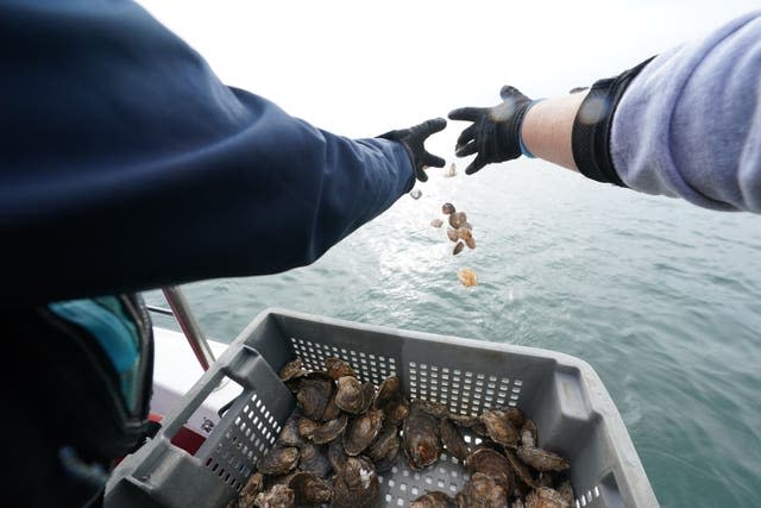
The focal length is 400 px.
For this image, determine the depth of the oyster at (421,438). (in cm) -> 52
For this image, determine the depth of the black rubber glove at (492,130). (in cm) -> 54
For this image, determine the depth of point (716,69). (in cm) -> 23
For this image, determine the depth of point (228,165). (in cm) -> 22
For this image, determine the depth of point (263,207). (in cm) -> 24
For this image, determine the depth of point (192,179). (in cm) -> 21
